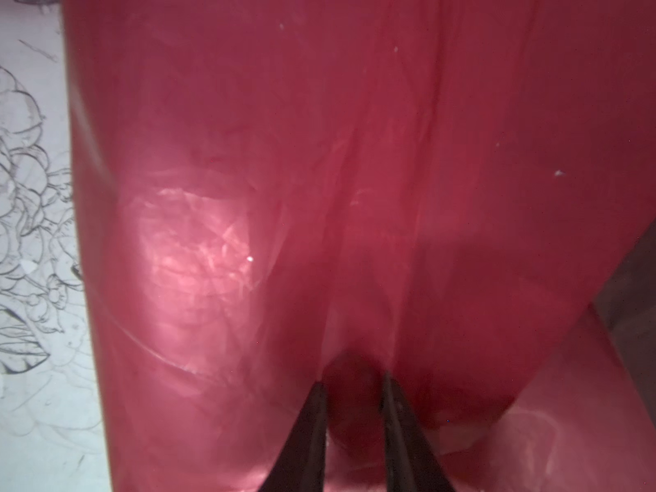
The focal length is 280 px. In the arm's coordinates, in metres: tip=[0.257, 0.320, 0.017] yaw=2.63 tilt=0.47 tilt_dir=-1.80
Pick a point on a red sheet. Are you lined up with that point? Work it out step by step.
Red sheet: pixel (398, 171)
Where the gripper would land: (352, 389)
Offset right in the image ≈ 0.015 m
Offset up in the image ≈ 0.071 m
Image right, in the arm's axes = (cos(yaw), sin(yaw)) = (cos(2.63), sin(2.63)) = (-0.872, 0.490)
Image up, in the arm's axes = (-sin(yaw), cos(yaw)) = (-0.490, -0.872)
Move = offset right * image right + offset up * image up = 0.015 * (-0.872, 0.490) + 0.071 * (-0.490, -0.872) = (-0.048, -0.055) m
New position = tip + move = (0.257, 0.320) + (-0.048, -0.055) = (0.209, 0.265) m
Length of the move = sqrt((-0.048)^2 + (-0.055)^2) = 0.073 m
Lined up (within 0.02 m)? 0.073 >= 0.02, so no
